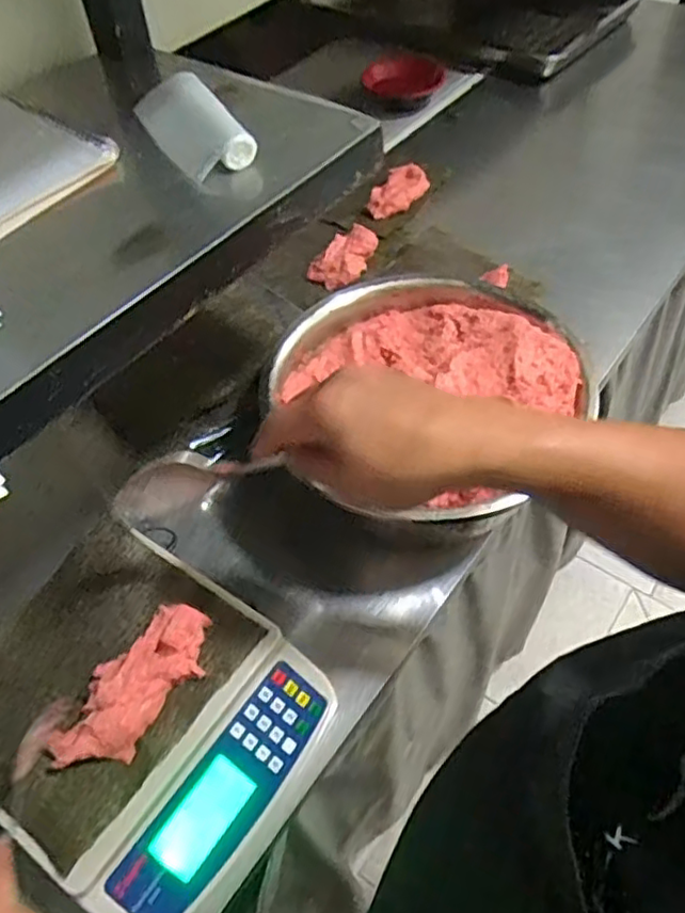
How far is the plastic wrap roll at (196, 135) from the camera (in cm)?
51.8
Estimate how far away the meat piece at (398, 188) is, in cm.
96.9
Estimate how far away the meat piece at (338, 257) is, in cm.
88.4
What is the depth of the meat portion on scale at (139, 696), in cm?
49.1
